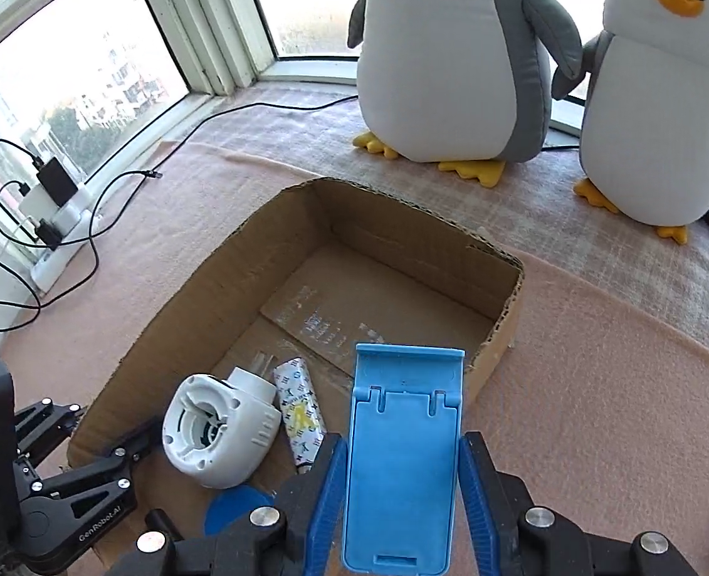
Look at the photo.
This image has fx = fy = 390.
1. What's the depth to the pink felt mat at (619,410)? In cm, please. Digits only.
17.7
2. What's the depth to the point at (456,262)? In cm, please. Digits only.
21.3
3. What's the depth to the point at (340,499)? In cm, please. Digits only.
9.1
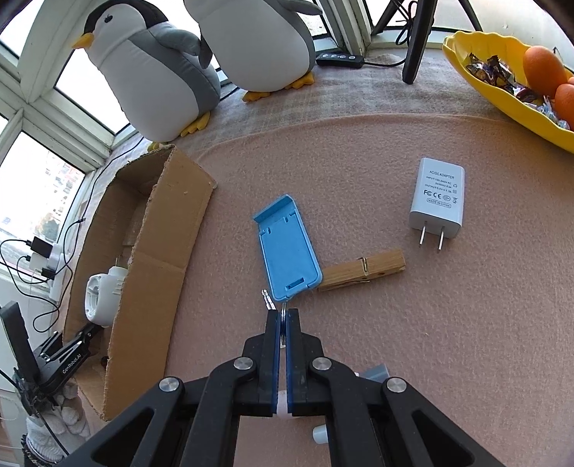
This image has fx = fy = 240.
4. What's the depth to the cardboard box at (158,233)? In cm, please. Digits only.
17.4
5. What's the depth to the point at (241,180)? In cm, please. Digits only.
23.3
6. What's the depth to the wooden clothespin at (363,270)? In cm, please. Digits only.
14.0
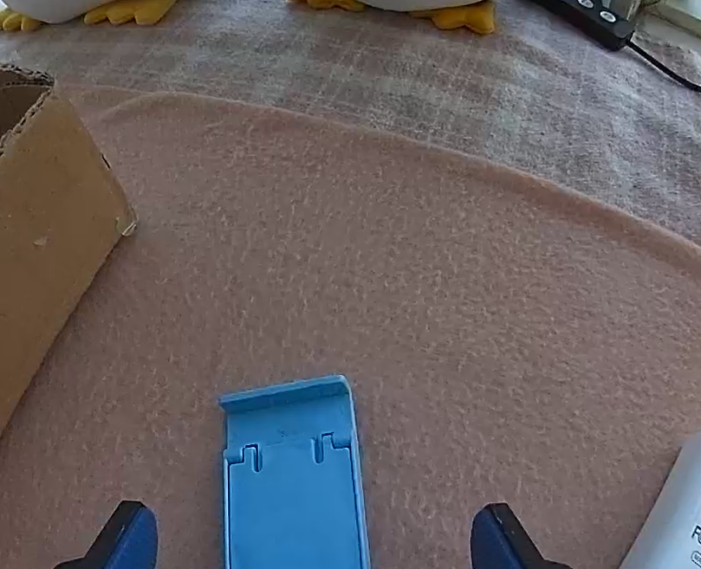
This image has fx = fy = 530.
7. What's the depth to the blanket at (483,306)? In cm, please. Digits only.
16.0
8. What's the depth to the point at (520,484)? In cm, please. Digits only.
13.4
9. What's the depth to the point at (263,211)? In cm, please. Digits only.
18.0
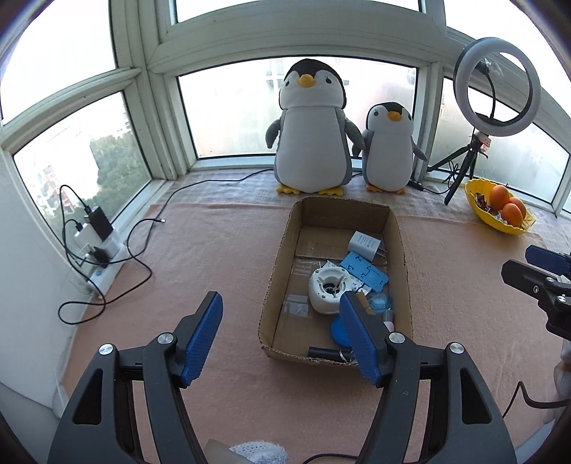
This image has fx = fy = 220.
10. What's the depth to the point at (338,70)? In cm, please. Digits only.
39.6
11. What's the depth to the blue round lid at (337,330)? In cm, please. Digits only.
25.2
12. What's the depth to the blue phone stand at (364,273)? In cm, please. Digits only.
31.6
